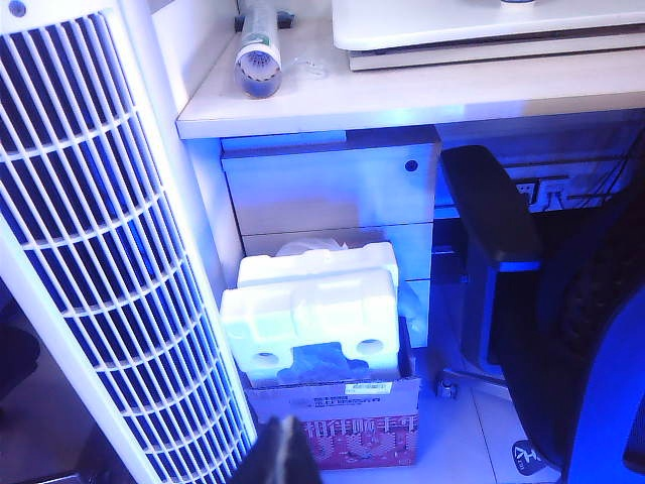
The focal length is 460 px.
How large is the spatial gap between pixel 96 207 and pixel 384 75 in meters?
0.514

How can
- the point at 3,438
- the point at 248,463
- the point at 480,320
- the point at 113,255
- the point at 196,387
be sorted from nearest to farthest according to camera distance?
the point at 248,463, the point at 113,255, the point at 196,387, the point at 480,320, the point at 3,438

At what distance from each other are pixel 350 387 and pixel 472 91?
548 millimetres

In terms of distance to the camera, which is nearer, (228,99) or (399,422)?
(228,99)

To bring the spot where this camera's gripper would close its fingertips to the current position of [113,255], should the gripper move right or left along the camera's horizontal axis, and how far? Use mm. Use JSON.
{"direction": "left", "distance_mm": 172}

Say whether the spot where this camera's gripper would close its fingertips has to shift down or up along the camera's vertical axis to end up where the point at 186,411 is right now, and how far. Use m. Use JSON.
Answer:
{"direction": "down", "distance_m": 0.146}

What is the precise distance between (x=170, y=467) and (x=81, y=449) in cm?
83.8

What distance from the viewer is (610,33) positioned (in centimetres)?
72.4

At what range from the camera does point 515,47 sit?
0.719 metres

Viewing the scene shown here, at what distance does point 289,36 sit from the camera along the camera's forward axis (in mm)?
952

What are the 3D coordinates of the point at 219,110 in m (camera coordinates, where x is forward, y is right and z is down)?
(0.667, -0.163, -0.193)

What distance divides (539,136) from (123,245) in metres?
1.255

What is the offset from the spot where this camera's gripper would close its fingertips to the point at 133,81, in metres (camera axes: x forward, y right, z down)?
(0.257, -0.142, -0.162)

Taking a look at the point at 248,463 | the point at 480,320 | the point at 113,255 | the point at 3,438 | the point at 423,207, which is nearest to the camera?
the point at 248,463

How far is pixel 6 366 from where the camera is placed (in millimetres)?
1051

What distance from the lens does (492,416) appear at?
109.3 centimetres

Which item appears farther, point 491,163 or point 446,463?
point 446,463

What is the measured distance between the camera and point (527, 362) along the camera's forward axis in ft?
1.997

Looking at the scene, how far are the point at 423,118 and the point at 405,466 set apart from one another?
775 millimetres

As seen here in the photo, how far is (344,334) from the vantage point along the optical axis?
0.738 metres

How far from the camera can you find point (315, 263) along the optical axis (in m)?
0.771

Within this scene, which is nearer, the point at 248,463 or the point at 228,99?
the point at 248,463

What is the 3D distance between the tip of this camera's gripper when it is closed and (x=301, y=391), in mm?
799

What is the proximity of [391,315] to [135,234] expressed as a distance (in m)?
0.439

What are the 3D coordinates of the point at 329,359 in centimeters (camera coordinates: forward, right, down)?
(83.7, -0.4, 21.3)

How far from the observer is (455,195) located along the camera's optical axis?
63.3 centimetres

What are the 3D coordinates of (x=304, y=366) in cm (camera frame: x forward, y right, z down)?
(85.0, -4.9, 22.9)
